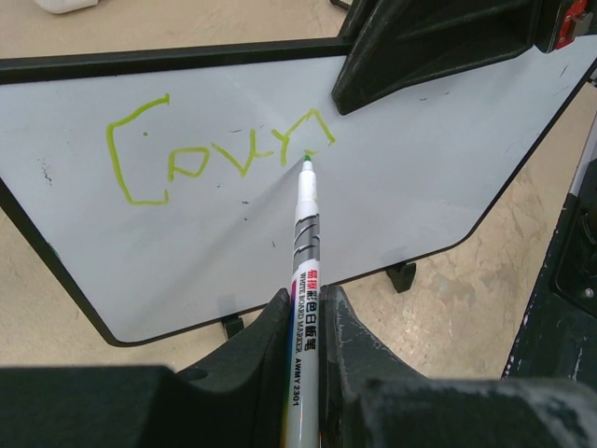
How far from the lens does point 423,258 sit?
1.104ft

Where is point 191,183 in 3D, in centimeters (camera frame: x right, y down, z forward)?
(-4.6, -1.8, 18.0)

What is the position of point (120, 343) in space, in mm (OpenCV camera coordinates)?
(-115, 78, 271)

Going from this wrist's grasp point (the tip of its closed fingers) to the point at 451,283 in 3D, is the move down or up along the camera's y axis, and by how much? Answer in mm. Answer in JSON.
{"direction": "down", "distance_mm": 31}

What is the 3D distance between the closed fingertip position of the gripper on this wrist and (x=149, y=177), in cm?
8.2

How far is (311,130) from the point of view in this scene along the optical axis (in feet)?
0.582

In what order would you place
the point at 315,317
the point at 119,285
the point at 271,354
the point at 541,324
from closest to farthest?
the point at 271,354
the point at 315,317
the point at 119,285
the point at 541,324

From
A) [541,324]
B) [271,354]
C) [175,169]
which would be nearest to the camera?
[271,354]

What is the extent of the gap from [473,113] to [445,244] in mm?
145

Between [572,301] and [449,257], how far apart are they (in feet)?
0.451

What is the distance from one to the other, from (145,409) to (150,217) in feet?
0.539

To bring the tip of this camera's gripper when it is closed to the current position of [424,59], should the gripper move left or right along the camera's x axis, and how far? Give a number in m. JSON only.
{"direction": "right", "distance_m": 0.045}

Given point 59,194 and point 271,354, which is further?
point 59,194

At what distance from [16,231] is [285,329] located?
0.297m

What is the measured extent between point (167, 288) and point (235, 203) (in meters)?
0.076

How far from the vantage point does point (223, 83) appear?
14.5 centimetres

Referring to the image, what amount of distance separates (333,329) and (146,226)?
0.406 ft

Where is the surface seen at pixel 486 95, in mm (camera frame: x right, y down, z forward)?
(98, -67, 201)

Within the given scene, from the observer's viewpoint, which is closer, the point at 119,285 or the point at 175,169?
the point at 175,169

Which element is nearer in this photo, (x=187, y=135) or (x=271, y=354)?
(x=271, y=354)

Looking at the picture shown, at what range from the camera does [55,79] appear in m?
0.126

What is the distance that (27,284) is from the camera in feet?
0.988

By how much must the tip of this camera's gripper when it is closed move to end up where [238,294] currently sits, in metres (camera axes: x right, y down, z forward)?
(-0.045, 0.022, 0.126)

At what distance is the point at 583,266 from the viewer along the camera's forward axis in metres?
0.388

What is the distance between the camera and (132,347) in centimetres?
29.8

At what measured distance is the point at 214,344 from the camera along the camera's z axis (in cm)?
30.8

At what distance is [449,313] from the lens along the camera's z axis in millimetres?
355
